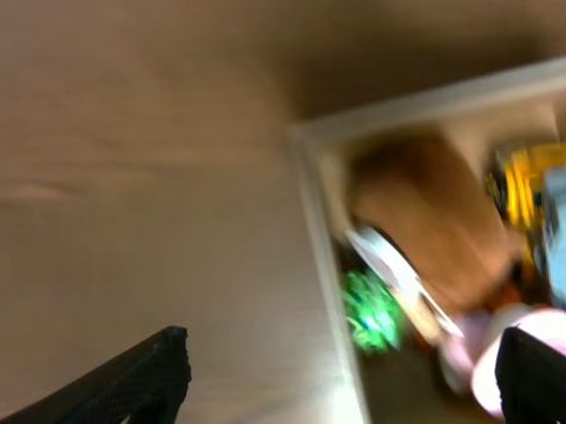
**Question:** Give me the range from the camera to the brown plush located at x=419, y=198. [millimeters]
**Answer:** 198

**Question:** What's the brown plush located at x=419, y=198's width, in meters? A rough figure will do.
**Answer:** 0.05

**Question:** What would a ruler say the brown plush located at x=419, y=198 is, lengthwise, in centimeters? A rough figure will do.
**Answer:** 11

